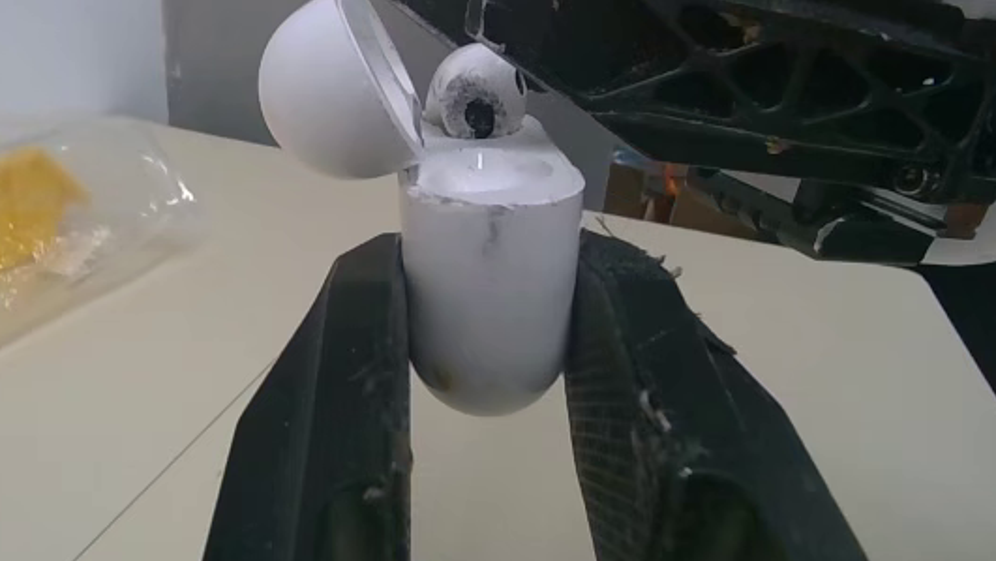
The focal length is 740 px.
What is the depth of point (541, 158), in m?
0.08
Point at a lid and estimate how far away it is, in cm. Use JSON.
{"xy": [340, 107], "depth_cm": 7.7}
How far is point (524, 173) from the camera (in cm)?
7.8
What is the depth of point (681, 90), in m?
0.09
